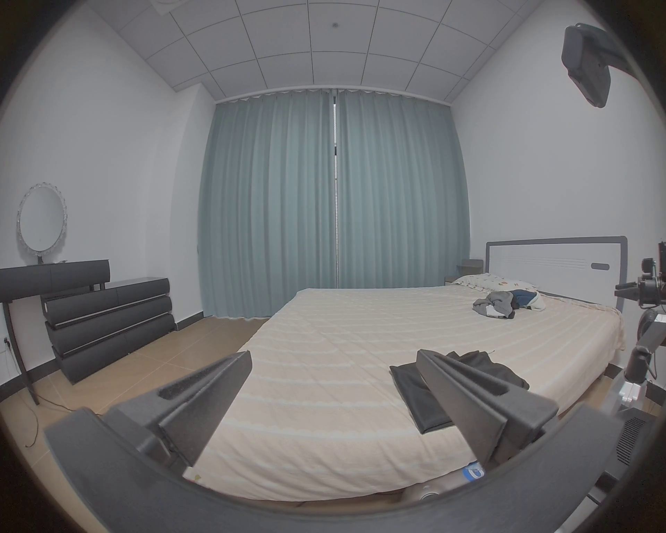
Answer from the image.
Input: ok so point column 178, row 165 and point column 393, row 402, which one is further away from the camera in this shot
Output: Point column 178, row 165
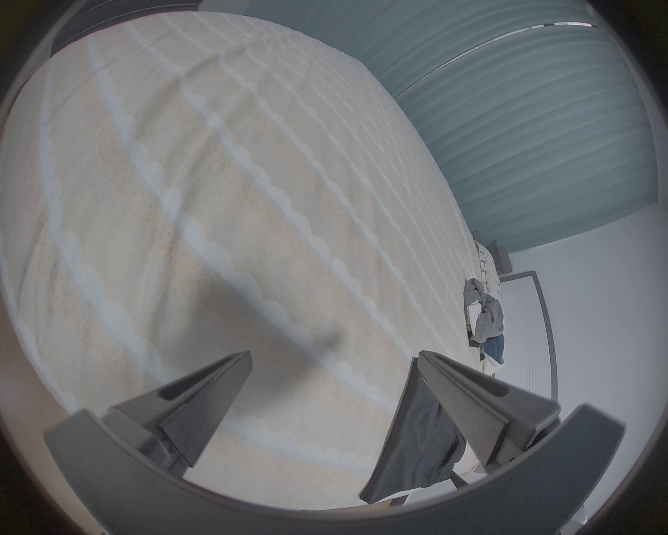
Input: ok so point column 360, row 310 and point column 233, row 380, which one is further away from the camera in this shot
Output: Point column 360, row 310
